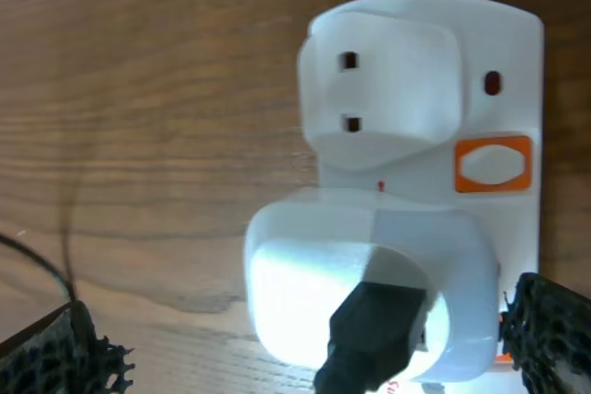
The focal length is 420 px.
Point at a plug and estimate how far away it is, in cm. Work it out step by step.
Position in the image: (378, 319)
Opposite edges: (331, 336), (410, 357)
Apparent span = sqrt((410 - 331)^2 + (357 - 336)^2) = 82 px
True span: about 1.6 cm
Depth = focal length * true span / apparent span = 420 * 1.6 / 82 = 8.2 cm
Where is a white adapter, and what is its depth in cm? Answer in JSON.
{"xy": [421, 62], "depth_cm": 12.1}
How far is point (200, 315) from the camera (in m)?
0.207
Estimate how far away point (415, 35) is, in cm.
12.3
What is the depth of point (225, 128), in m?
0.181
